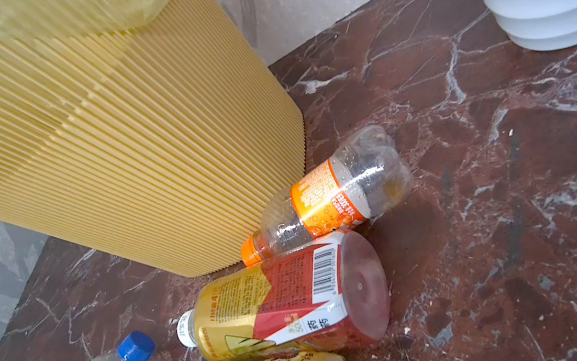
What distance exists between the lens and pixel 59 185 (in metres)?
0.265

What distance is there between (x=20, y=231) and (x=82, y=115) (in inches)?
30.37

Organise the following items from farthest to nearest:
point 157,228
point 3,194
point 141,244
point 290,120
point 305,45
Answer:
point 305,45, point 290,120, point 141,244, point 157,228, point 3,194

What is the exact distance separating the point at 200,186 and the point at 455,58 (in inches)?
10.10

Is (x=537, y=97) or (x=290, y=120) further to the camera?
(x=290, y=120)

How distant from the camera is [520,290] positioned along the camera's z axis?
0.200 meters

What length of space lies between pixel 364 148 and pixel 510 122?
4.63 inches

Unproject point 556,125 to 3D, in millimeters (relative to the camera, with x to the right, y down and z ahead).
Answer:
(193, -37, 230)

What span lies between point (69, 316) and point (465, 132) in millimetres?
595

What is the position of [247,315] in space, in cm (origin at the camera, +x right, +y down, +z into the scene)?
(-2.7, 8.7, 24.9)

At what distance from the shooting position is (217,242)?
34.9 cm

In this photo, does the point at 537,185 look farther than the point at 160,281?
No

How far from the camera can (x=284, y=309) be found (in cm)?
22.9

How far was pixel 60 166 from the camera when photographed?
0.823 feet

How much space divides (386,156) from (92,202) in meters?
0.218

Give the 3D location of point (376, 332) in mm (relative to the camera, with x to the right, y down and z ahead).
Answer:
(58, 93, 222)

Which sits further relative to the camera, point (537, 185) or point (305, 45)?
point (305, 45)

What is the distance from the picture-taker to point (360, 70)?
40.6 cm

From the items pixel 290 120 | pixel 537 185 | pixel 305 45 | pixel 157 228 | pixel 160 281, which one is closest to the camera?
pixel 537 185

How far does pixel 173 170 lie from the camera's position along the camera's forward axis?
27.5cm

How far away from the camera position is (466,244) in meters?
0.234

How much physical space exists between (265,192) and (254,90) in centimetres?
9.1

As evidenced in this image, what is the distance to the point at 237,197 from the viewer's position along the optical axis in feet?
1.029
